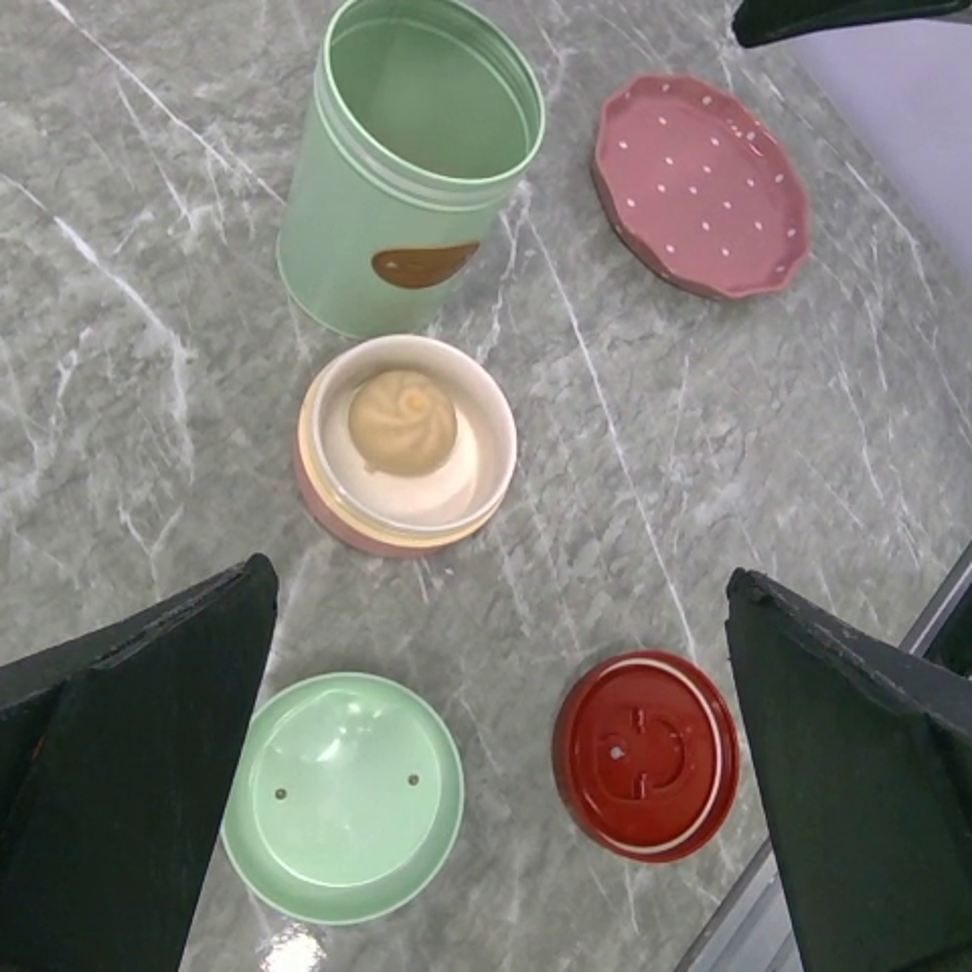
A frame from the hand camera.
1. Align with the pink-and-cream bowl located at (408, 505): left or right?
For the pink-and-cream bowl, it's left.
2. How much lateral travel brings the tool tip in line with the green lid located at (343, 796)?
That's 8.7 centimeters left.
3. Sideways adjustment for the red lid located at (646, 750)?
7.4 centimeters right or so.
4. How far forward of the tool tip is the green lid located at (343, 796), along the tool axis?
Approximately 4.9 centimeters.
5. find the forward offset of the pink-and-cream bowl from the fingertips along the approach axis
I'd say 18.8 centimeters.
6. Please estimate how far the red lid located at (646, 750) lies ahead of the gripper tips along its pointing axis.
About 9.9 centimeters, forward only.
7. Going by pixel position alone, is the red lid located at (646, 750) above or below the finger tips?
In the photo, the red lid located at (646, 750) is below the finger tips.
